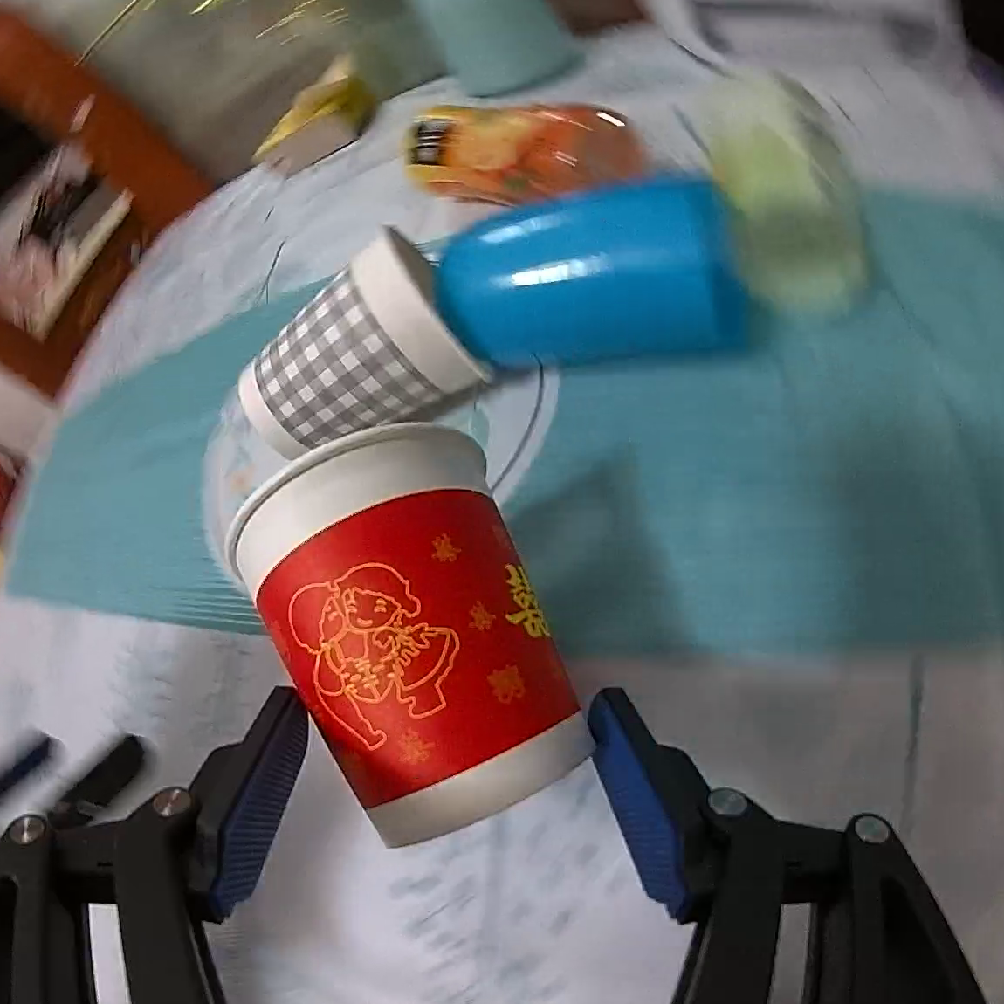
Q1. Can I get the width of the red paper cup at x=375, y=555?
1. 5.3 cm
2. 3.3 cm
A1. 1

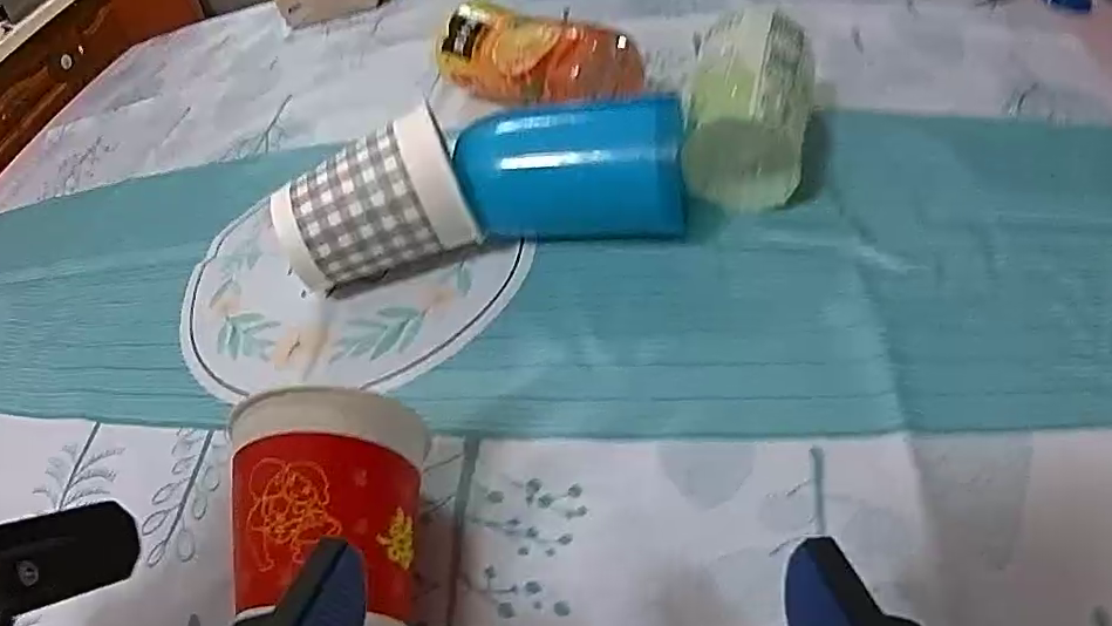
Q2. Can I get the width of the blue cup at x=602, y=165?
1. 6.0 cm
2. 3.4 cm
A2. 1

